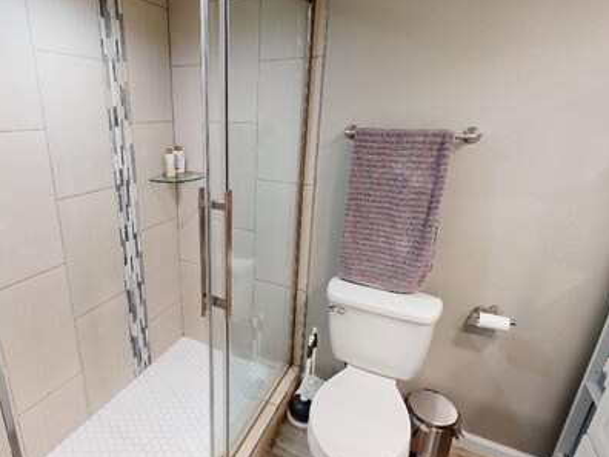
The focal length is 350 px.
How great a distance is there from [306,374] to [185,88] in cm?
160

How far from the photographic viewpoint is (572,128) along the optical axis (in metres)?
1.40

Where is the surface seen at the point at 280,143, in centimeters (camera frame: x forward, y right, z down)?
(157, -13, -38)

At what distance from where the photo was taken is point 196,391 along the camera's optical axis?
1.84m

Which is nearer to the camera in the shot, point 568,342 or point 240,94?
point 240,94

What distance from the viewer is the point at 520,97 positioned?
4.62 ft

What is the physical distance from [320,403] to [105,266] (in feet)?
3.71

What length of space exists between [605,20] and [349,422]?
5.03 ft

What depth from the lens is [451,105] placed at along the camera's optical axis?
1.47m

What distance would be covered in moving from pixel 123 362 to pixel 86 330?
0.36 m

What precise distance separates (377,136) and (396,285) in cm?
61

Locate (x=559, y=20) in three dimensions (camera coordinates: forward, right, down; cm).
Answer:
(132, 78, -67)

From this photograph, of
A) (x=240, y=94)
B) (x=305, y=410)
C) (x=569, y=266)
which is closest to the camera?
(x=240, y=94)

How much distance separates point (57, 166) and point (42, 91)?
287 mm

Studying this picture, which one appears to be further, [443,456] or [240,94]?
[443,456]

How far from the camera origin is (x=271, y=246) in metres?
1.69

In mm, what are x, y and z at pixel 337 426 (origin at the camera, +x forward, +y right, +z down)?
(1302, 93, 695)

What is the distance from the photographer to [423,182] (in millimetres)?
1467

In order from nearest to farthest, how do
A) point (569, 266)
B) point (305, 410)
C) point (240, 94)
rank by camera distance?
point (240, 94) → point (569, 266) → point (305, 410)

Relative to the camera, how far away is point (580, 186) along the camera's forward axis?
1.44 metres

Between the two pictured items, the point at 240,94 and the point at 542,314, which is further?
the point at 542,314

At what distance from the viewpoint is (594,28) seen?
4.30 feet

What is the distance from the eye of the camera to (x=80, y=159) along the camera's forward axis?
1.34 m
